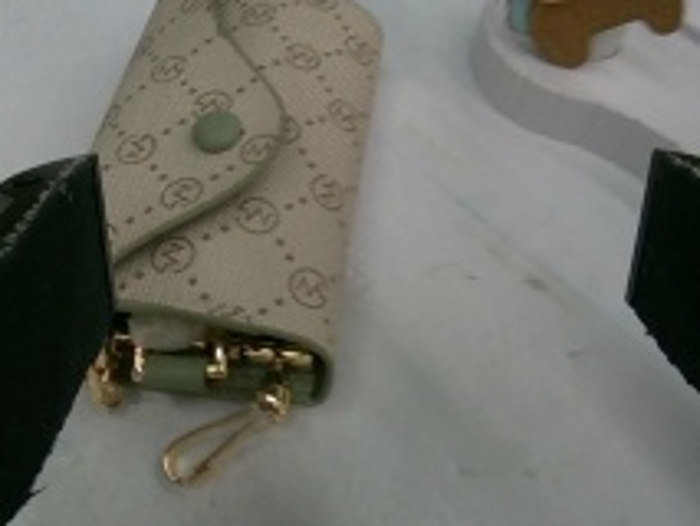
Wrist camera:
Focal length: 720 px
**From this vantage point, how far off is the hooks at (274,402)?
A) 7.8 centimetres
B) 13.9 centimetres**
B)

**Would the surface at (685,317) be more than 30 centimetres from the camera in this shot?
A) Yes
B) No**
B)

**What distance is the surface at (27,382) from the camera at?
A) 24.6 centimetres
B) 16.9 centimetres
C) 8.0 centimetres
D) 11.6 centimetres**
C)

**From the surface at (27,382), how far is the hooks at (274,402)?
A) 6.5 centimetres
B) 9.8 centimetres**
A)

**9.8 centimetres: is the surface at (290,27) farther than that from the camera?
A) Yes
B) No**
A)

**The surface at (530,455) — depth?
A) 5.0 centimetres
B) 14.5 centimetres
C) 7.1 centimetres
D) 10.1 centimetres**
B)

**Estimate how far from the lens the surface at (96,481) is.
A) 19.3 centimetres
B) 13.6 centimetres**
B)

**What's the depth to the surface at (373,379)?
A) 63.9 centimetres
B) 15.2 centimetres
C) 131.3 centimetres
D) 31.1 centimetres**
B)

